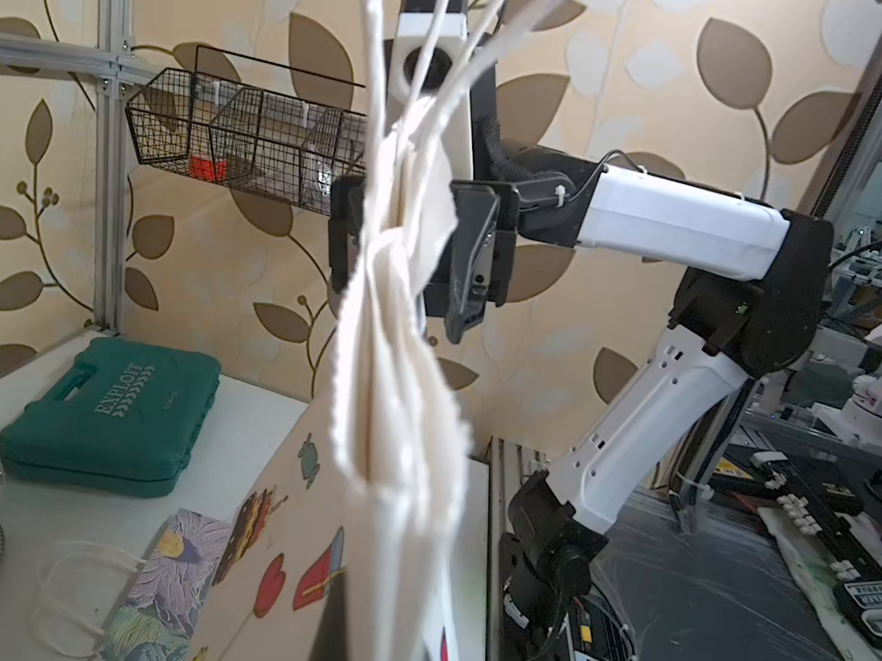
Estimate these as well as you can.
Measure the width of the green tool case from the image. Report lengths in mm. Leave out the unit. 192
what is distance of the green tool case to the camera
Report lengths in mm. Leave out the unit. 589
